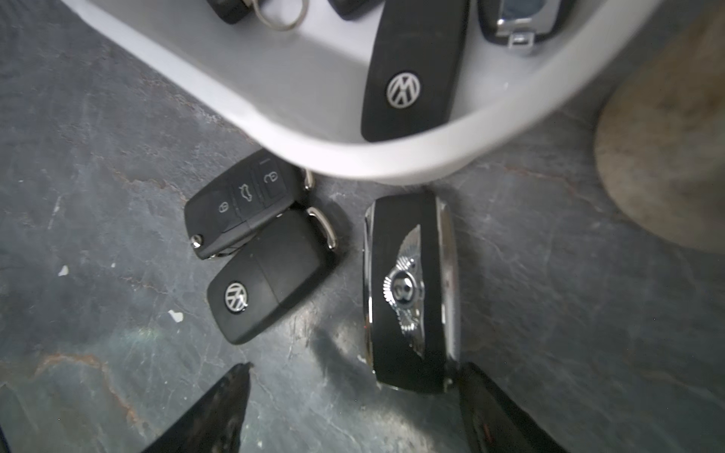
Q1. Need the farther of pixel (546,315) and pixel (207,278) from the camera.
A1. pixel (207,278)

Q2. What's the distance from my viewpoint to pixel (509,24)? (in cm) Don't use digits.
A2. nine centimetres

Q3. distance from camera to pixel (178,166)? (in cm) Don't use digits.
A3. sixteen centimetres

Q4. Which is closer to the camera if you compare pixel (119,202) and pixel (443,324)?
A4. pixel (443,324)

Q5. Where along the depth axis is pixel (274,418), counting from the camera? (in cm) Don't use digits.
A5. twelve centimetres

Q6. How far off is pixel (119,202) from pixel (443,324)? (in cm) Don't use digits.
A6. twenty-one centimetres

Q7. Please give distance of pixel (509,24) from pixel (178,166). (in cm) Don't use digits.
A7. eighteen centimetres

